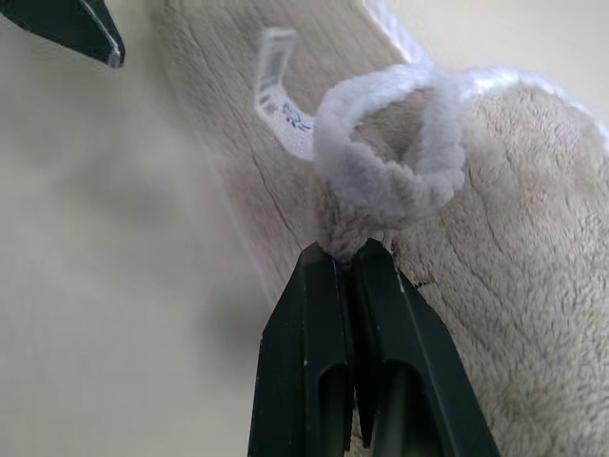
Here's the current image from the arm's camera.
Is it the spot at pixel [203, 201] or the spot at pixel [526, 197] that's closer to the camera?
Should be the spot at pixel [526, 197].
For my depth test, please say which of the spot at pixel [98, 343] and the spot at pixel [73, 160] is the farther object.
It would be the spot at pixel [73, 160].
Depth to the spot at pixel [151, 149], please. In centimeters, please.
It's about 13.4 cm away.
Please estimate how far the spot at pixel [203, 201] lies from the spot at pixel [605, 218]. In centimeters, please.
About 11.6 cm apart.
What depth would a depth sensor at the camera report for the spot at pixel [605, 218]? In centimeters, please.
Depth: 9.7 cm.
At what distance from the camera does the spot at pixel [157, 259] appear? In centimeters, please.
Somewhere near 11.9 cm.
